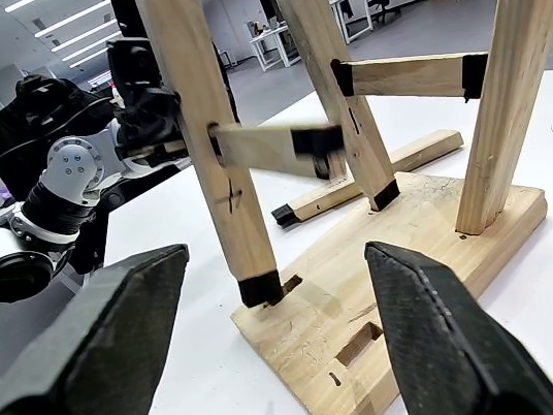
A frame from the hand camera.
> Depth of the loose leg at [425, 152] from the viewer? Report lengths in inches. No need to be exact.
15 in
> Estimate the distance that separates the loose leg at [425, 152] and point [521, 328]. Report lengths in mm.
242 mm
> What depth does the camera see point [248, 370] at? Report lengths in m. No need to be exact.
0.25 m
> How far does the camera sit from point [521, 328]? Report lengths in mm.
190 mm
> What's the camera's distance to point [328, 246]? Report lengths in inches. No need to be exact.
12 in
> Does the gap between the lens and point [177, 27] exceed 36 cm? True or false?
False
